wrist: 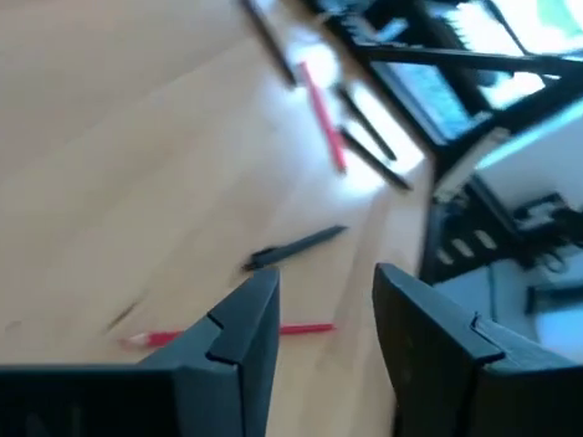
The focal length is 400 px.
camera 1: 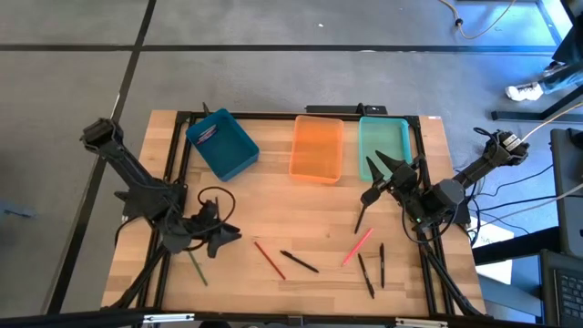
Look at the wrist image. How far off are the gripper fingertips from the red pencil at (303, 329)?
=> Approximately 21.5 cm.
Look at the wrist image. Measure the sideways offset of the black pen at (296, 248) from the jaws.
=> 0.3 cm left.
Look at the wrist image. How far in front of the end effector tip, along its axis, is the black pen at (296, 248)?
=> Approximately 21.9 cm.
